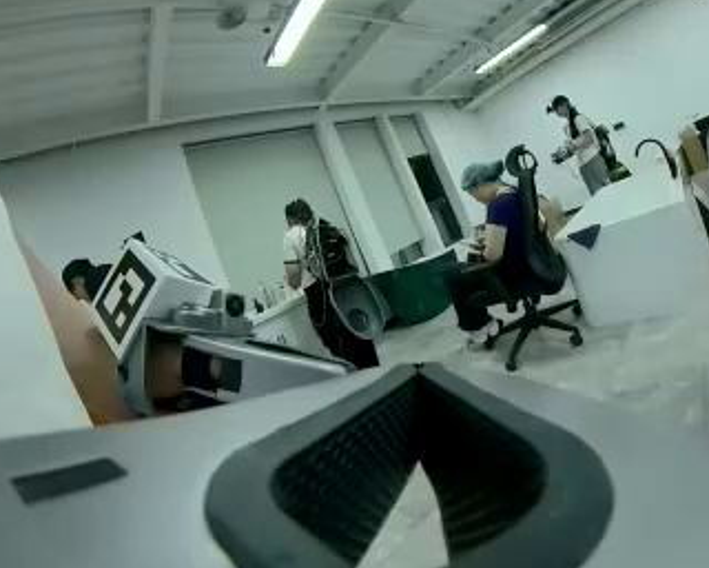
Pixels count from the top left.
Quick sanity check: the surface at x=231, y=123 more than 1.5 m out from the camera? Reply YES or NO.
YES
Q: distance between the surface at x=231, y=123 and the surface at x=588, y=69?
4.69 m or so.
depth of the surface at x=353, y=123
I'd estimate 4.09 m.
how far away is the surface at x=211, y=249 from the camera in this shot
Estimated at 3.01 m.
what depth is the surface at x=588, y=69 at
I'd estimate 3.25 m.
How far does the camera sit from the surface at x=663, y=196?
Depth: 1.20 m.
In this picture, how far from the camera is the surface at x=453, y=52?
It's about 3.48 m away.
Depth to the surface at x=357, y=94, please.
Around 3.72 m.
